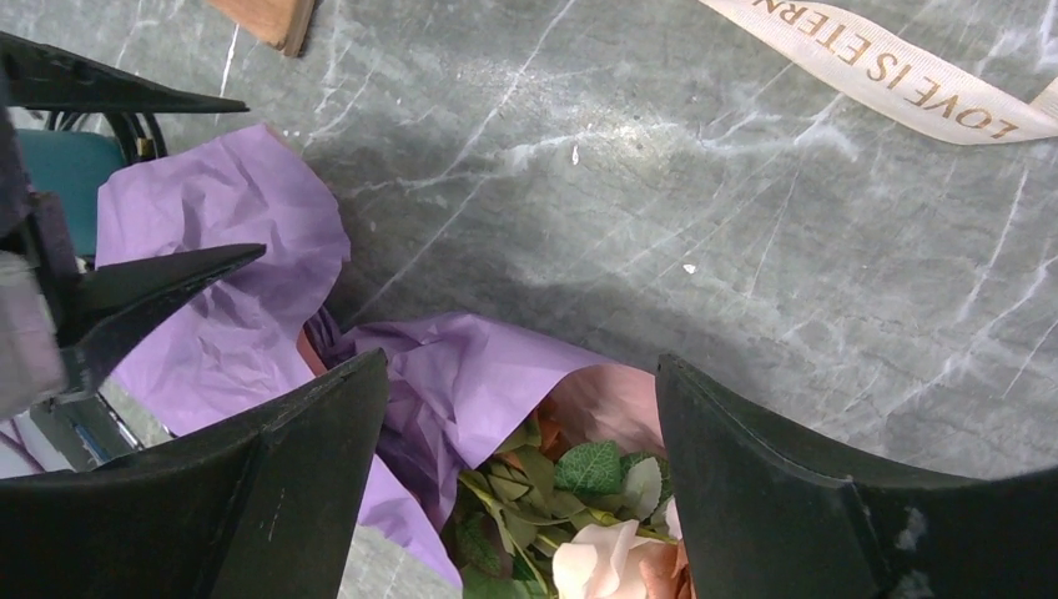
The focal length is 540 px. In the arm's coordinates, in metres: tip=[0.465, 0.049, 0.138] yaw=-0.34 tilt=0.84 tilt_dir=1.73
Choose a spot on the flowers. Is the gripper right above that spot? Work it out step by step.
Flowers: pixel (587, 501)
Going straight down, the gripper lands at: (651, 298)
Error right in the picture ≈ -0.015 m
Error up in the picture ≈ -0.088 m
Picture right, in the arm's axes = (cos(yaw), sin(yaw)) = (cos(-0.34), sin(-0.34)) = (0.943, -0.333)
Picture up, in the arm's axes = (-sin(yaw), cos(yaw)) = (0.333, 0.943)
Move = error right × picture right + error up × picture up = -0.015 × (0.943, -0.333) + (-0.088) × (0.333, 0.943) = (-0.043, -0.078) m
New position = tip + move = (0.465, 0.049) + (-0.043, -0.078) = (0.422, -0.029) m
Distance to move = √((-0.043)² + (-0.078)²) = 0.089 m
Lined up (within 0.02 m)? 0.089 ≥ 0.02, so no
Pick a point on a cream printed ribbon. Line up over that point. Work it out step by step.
Cream printed ribbon: pixel (898, 75)
Going straight down, the gripper lands at: (651, 298)
Error right in the picture ≈ 0.091 m
Error up in the picture ≈ 0.088 m
Picture right, in the arm's axes = (cos(yaw), sin(yaw)) = (cos(-0.34), sin(-0.34)) = (0.943, -0.333)
Picture up, in the arm's axes = (-sin(yaw), cos(yaw)) = (0.333, 0.943)
Move = error right × picture right + error up × picture up = 0.091 × (0.943, -0.333) + 0.088 × (0.333, 0.943) = (0.115, 0.053) m
New position = tip + move = (0.465, 0.049) + (0.115, 0.053) = (0.580, 0.102) m
Distance to move = √(0.115² + 0.053²) = 0.127 m
Lined up before moving (within 0.02 m)? 0.127 ≥ 0.02, so no
